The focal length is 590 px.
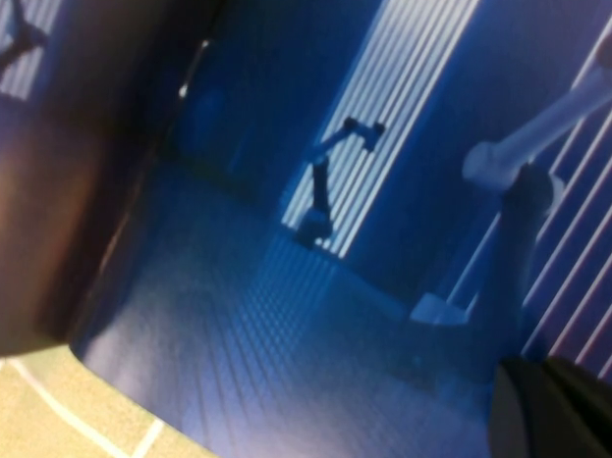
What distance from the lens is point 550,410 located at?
0.303 ft

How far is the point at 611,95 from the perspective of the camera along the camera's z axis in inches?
4.82

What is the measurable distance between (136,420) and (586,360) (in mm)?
113

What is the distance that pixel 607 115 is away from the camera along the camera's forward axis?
0.403 ft

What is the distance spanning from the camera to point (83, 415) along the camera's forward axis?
0.547 ft

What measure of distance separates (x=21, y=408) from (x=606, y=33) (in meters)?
0.177

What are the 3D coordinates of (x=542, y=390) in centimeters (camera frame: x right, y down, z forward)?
(3.9, 2.7, 9.9)

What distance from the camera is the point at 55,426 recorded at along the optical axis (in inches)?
6.68

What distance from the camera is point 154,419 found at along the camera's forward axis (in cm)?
15.9

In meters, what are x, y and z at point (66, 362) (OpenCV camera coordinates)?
(-0.066, 0.037, 0.164)

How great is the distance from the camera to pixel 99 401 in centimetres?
16.5

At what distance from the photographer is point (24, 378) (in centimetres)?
16.9

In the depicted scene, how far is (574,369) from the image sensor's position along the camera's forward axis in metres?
0.108

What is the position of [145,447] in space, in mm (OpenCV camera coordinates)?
(-44, 60, 162)
